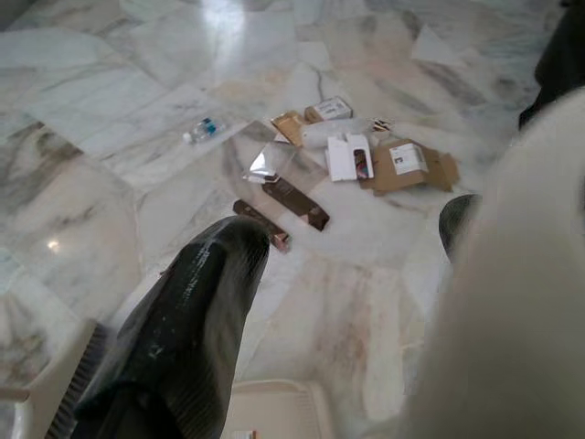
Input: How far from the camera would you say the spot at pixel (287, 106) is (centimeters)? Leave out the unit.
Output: 119.0
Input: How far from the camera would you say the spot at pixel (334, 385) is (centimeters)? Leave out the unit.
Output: 74.5
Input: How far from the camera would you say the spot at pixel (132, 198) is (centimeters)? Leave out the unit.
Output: 98.6
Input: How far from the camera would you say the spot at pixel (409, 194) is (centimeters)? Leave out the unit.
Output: 100.3
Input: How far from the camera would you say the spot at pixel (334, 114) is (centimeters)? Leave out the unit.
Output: 111.2
